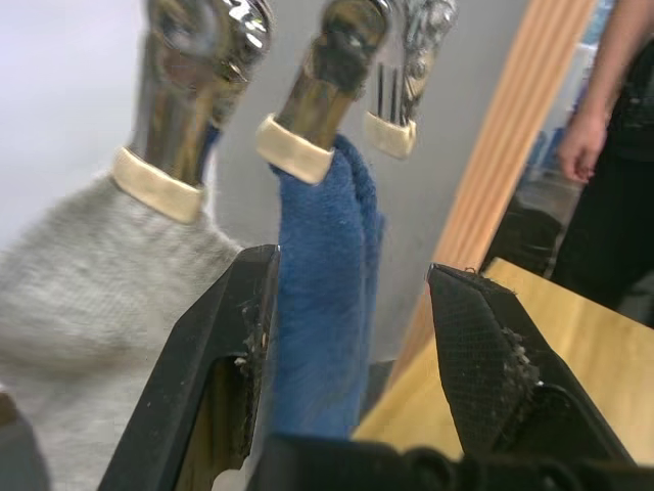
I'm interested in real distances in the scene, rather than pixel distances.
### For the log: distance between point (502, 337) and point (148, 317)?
Looks like 8.0 cm.

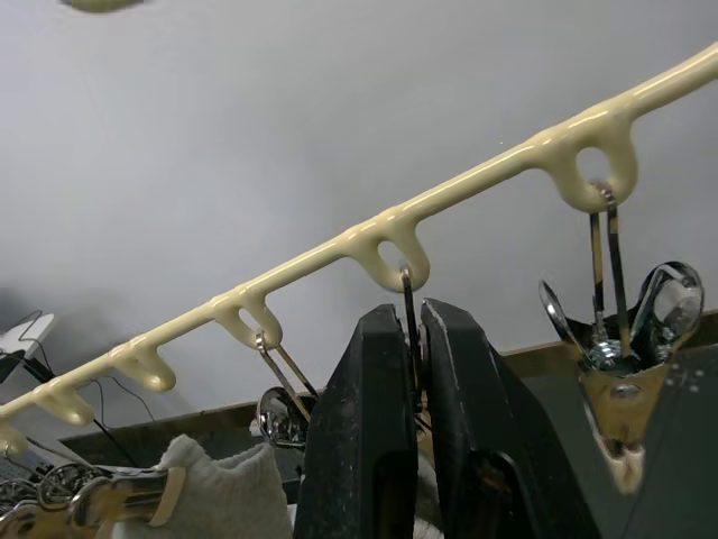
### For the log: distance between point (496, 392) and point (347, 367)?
Looks like 2.5 cm.

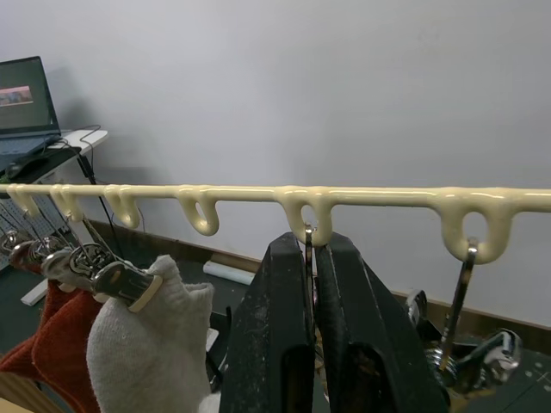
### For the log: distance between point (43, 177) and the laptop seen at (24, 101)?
Looks like 33.7 cm.

